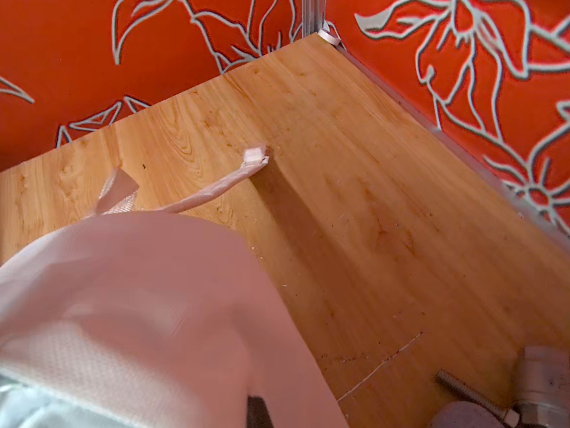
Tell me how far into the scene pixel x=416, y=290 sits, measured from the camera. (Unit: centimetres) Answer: 40.0 centimetres
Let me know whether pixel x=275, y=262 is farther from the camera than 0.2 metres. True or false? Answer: true
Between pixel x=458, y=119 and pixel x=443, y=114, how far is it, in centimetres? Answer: 2.5 centimetres
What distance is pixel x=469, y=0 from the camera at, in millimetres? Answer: 444 millimetres
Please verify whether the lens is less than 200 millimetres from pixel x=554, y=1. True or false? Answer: false
